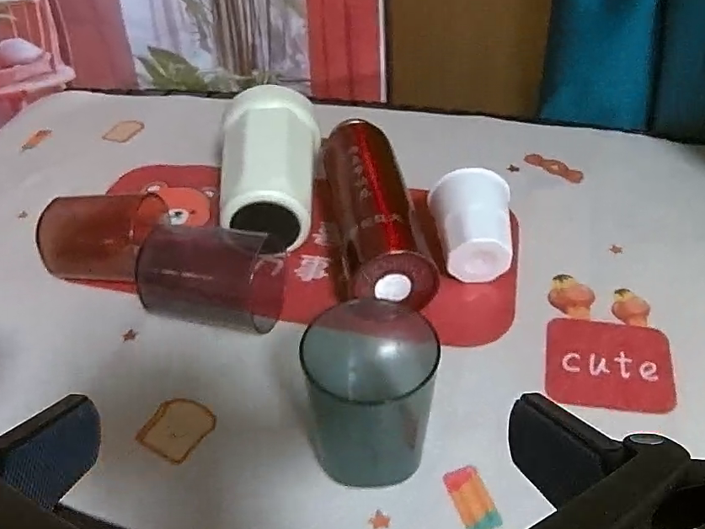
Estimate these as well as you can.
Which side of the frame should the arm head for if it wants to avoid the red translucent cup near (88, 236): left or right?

right

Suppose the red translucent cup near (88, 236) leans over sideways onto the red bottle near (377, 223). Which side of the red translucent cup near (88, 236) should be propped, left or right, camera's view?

right

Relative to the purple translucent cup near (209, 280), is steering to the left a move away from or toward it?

toward

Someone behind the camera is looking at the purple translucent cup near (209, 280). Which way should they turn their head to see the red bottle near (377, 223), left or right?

right

